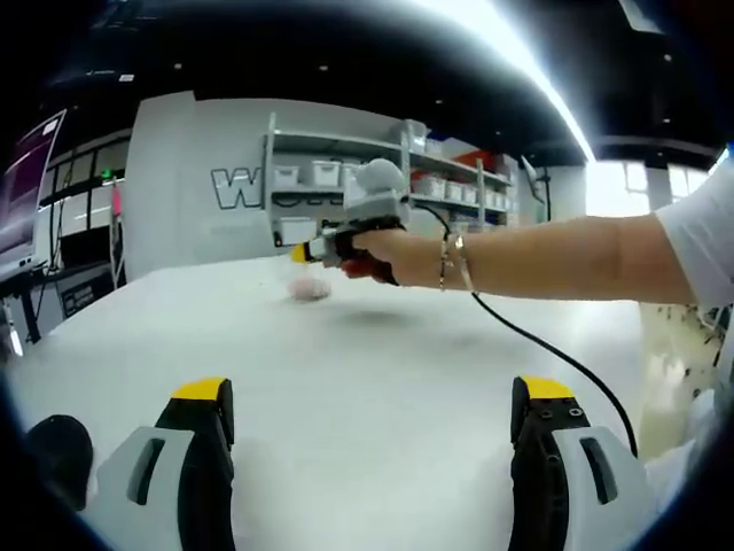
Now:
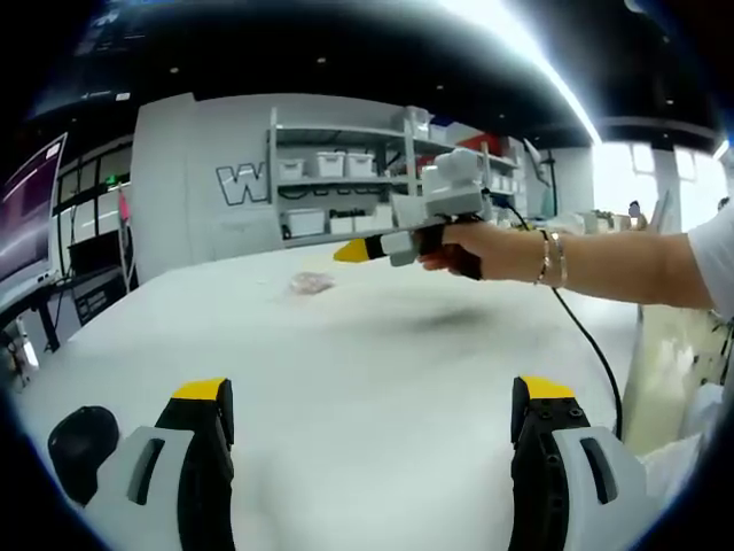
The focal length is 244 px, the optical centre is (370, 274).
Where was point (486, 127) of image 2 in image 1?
[482, 144]
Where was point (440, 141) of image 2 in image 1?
[436, 156]
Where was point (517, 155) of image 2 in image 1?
[511, 172]
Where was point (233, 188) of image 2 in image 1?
[227, 192]
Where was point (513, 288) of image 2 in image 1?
[519, 302]
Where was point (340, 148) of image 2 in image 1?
[336, 158]
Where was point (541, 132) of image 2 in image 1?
[537, 150]
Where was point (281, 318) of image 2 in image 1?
[277, 327]
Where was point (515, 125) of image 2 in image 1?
[513, 143]
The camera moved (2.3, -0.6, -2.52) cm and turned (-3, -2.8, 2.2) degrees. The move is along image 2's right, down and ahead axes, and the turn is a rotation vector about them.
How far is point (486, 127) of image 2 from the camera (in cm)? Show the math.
Same point in image 1: (482, 144)
Lens distortion: too large to triangulate
Depth by eye: about 368.1 cm
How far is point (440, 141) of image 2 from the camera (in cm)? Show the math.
Same point in image 1: (436, 156)
Lens distortion: too large to triangulate
Depth by eye: about 283.1 cm
